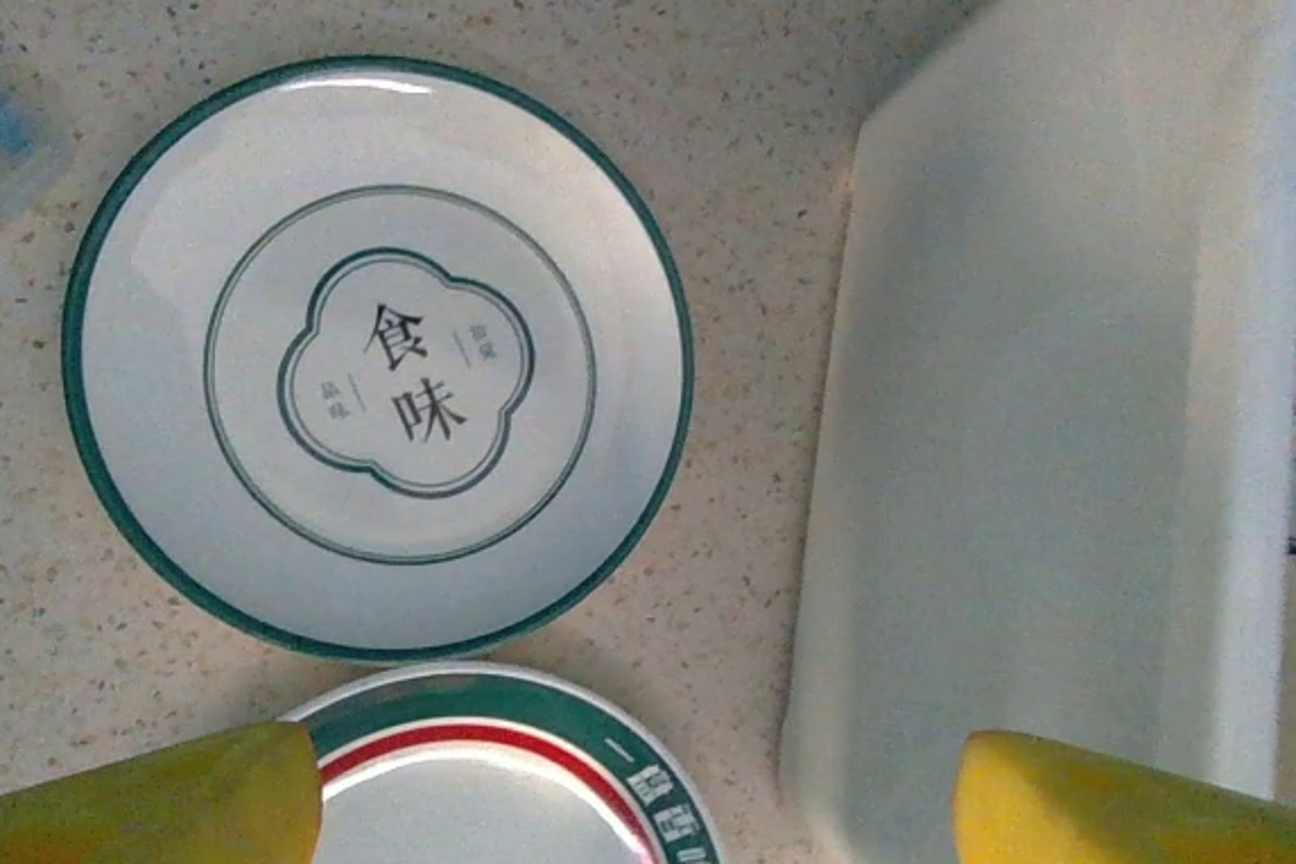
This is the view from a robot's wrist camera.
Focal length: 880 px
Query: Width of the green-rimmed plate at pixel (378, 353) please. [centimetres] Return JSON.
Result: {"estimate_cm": 18.1}
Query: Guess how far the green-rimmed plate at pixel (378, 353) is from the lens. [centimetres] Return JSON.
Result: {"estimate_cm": 27.4}
